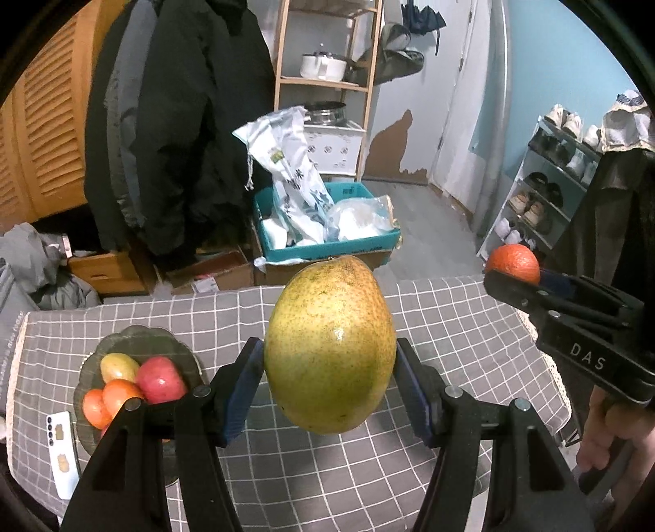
Planning a pinch grasp on the large yellow-green speckled mango: how wide is it, in inches? Reply in plain English.
Answer:
It's about 2.2 in across.
I want to know how far the large yellow-green speckled mango is from the camera. Give it in inches. Reply in plain English.
Answer:
About 3.3 in.
farther from camera: the worktop or the round orange tangerine? Reply in plain English.
Answer:
My answer is the worktop.
